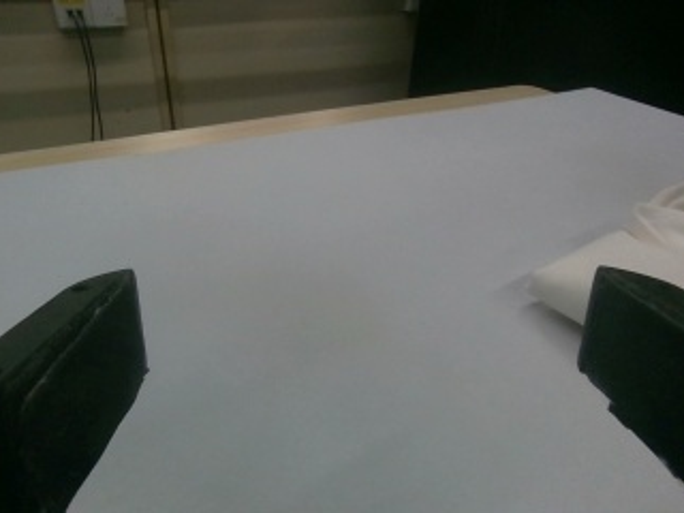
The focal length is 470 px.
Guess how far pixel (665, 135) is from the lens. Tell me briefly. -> The camera's distance to pixel (665, 135) comes out to 0.501 m.
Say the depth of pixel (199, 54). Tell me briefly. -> The depth of pixel (199, 54) is 1.399 m.
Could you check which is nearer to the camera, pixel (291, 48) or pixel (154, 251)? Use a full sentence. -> Comparing pixel (291, 48) with pixel (154, 251), the nearer to the camera is pixel (154, 251).
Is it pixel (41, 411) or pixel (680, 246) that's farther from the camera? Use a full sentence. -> In this photo, of pixel (41, 411) and pixel (680, 246), the more distant one is pixel (680, 246).
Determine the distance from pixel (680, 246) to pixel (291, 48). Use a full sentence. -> The vector from pixel (680, 246) to pixel (291, 48) has a length of 1.499 m.
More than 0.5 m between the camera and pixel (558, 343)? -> No.
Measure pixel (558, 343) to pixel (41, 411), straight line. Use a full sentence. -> The actual distance between pixel (558, 343) and pixel (41, 411) is close to 0.228 m.
